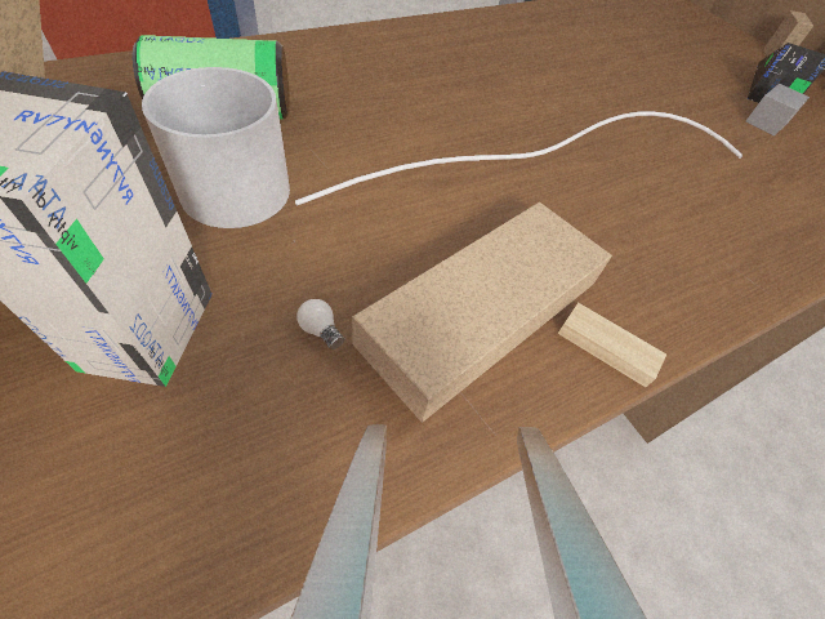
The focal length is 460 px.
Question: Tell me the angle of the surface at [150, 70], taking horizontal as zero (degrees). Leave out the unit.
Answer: 52

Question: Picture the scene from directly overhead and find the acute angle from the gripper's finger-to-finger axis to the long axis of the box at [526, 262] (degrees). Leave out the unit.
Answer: 42

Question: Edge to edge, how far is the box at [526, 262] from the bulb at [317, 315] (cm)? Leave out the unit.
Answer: 0.6

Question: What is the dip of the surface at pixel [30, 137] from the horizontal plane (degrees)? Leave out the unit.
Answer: 0

